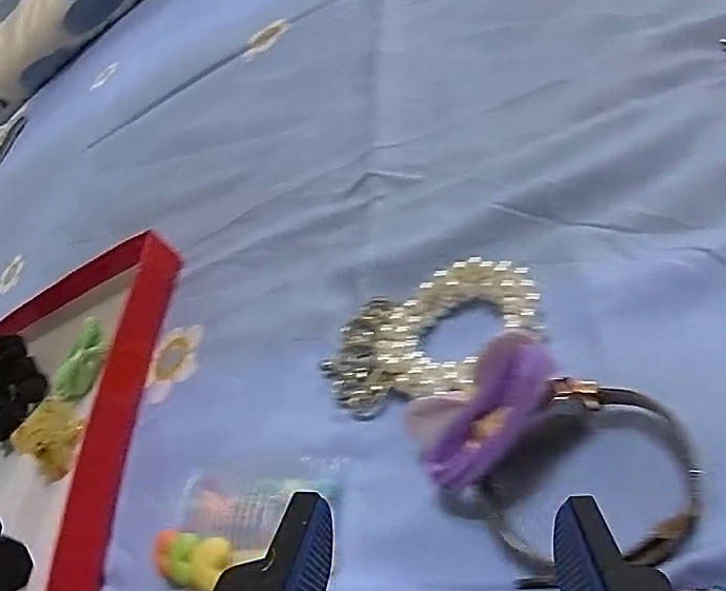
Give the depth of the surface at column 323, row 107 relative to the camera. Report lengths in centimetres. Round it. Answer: 38 centimeters.
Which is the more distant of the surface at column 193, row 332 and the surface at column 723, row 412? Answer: The surface at column 193, row 332.
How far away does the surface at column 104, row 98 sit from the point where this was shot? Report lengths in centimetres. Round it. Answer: 67 centimeters.
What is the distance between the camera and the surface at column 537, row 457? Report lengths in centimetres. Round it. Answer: 18 centimeters.
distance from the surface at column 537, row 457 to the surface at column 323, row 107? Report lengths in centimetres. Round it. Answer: 26 centimeters.
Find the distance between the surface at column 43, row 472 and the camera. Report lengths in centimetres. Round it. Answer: 33 centimeters.
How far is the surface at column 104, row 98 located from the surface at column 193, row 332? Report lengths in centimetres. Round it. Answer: 48 centimeters.
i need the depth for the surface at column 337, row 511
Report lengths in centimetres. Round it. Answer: 21 centimeters.
